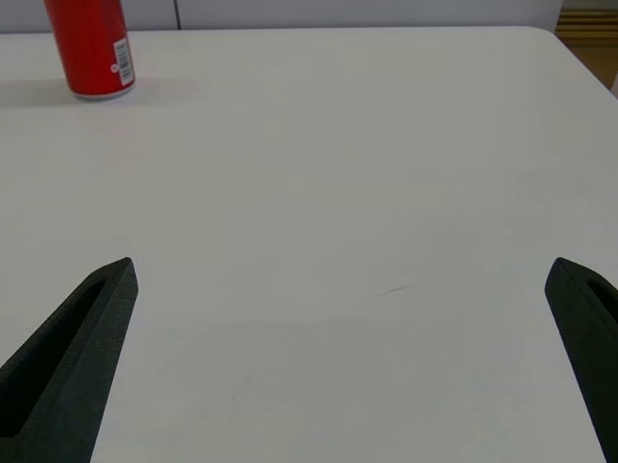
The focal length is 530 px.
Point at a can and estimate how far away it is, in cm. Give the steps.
Location: (91, 46)
Edge pixels: (58, 52), (128, 38)
Size in the image = √((128 − 58)² + (52 − 38)²) = 71 px
Physical size ≈ 5.9 cm
Depth = focal length × physical size ÷ size in the image = 530 × 5.9 ÷ 71 = 44.0 cm
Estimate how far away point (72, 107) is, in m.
0.47
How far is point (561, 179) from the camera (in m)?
0.40
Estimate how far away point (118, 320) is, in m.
0.12
